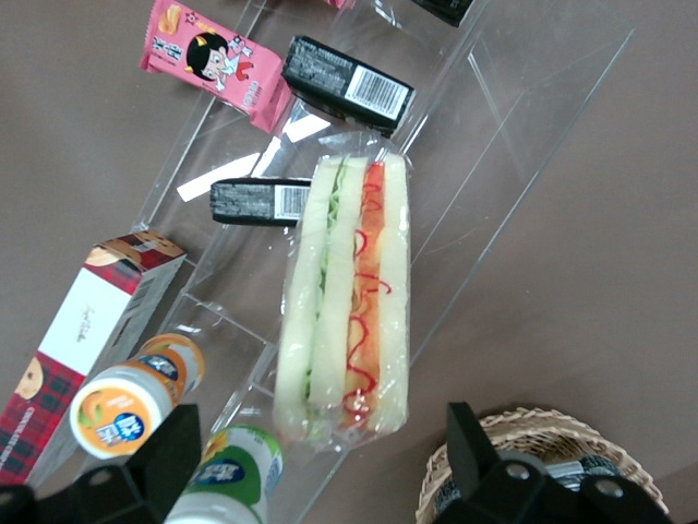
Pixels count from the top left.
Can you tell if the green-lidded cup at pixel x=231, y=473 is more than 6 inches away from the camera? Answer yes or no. yes
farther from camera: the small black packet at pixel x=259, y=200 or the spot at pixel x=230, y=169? the spot at pixel x=230, y=169
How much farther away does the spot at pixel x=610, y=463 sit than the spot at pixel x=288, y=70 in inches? 4.6 inches
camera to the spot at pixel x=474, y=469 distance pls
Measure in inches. 4.2 inches
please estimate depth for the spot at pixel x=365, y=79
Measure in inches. 9.3 inches
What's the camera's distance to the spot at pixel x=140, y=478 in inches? 4.1 inches
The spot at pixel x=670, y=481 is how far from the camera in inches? 16.8 inches
